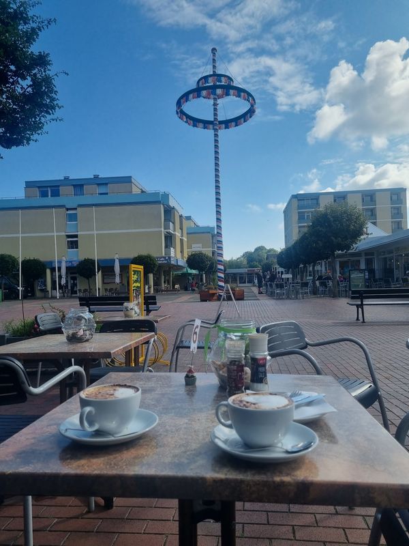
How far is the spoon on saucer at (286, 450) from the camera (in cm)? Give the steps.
Endpoints: (246, 451), (313, 445)
Physical span ≈ 17.4 cm
Apparent span = sqrt((313 - 246)^2 + (451 - 445)^2) = 67 px
Focal length ≈ 390 px
Distance from the camera = focal length * physical span / apparent span = 390 * 17.4 / 67 = 101.3 cm
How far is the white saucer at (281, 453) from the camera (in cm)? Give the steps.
Endpoints: (213, 443), (318, 440)
Physical span ≈ 27.9 cm
Apparent span = sqrt((318 - 213)^2 + (443 - 440)^2) = 105 px
Distance from the camera = focal length * physical span / apparent span = 390 * 27.9 / 105 = 103.6 cm
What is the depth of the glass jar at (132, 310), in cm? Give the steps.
Endpoints: (122, 310), (140, 310)
Physical span ≈ 22.9 cm
Apparent span = 140 - 122 = 18 px
Distance from the camera = focal length * physical span / apparent span = 390 * 22.9 / 18 = 496.2 cm
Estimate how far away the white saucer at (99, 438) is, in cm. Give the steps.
Endpoints: (59, 430), (158, 423)
Physical span ≈ 28.9 cm
Apparent span = sqrt((158 - 59)^2 + (430 - 423)^2) = 99 px
Distance from the camera = focal length * physical span / apparent span = 390 * 28.9 / 99 = 113.8 cm
